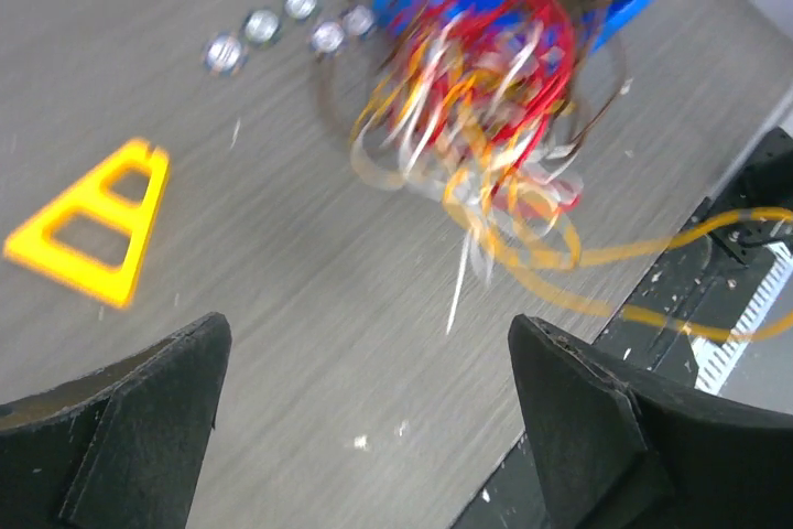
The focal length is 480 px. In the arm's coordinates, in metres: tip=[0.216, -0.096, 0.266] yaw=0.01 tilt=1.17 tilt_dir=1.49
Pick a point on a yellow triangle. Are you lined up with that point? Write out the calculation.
Yellow triangle: pixel (33, 250)
Going straight down, the gripper lands at: (313, 374)
Offset right in the image ≈ -0.216 m
Offset up in the image ≈ 0.086 m
Image right, in the arm's axes = (cos(yaw), sin(yaw)) = (cos(0.01), sin(0.01)) = (1.000, 0.010)
Image up, in the arm's axes = (-sin(yaw), cos(yaw)) = (-0.010, 1.000)
Move = offset right · image right + offset up · image up = -0.216 · (1.000, 0.010) + 0.086 · (-0.010, 1.000) = (-0.217, 0.084) m
New position = tip + move = (0.216, -0.096) + (-0.217, 0.084) = (-0.001, -0.012) m
Length of the move = √((-0.217)² + 0.084²) = 0.233 m
Lined up (within 0.02 m)? 0.233 ≥ 0.02, so no
